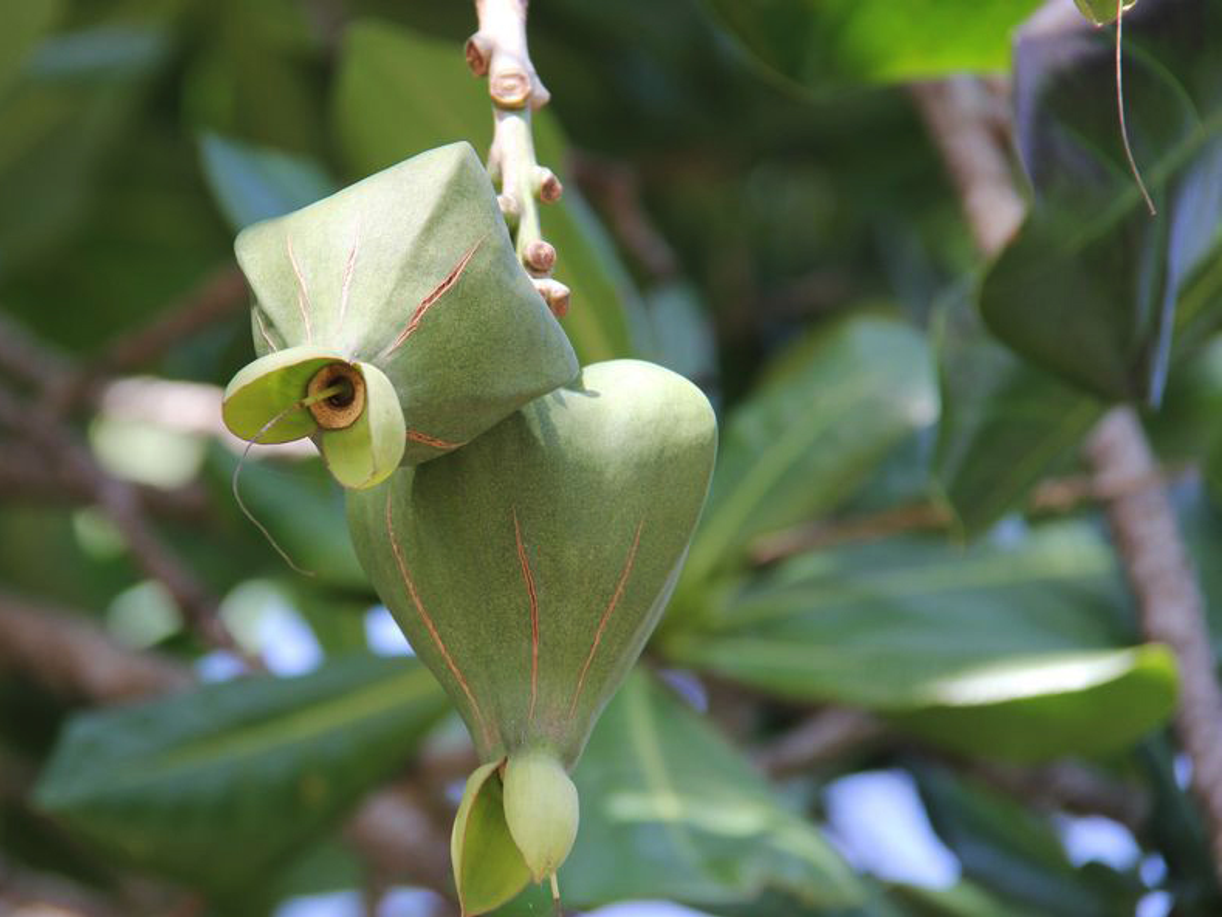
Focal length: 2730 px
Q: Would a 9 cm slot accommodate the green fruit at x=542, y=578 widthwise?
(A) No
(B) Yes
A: B
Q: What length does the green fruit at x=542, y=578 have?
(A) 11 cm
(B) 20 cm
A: A
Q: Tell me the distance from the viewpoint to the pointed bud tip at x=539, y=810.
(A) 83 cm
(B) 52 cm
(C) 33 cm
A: B
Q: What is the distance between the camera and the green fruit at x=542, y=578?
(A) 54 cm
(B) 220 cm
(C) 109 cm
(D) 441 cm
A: A
